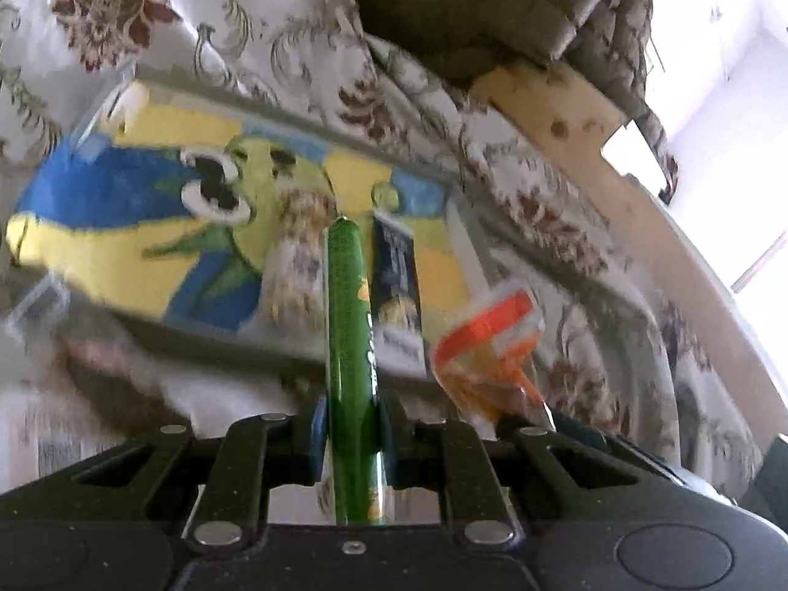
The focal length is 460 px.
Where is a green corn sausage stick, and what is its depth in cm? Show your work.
Location: (353, 410)
Endpoints: (327, 373), (375, 369)
Span in pixels = √((375 − 327)² + (373 − 369)²) = 48 px
Physical span ≈ 1.5 cm
Depth = focal length × physical span / span in pixels = 460 × 1.5 / 48 = 14.4 cm
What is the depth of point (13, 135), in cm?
24.9
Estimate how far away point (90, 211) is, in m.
0.25
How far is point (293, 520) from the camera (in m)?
0.20
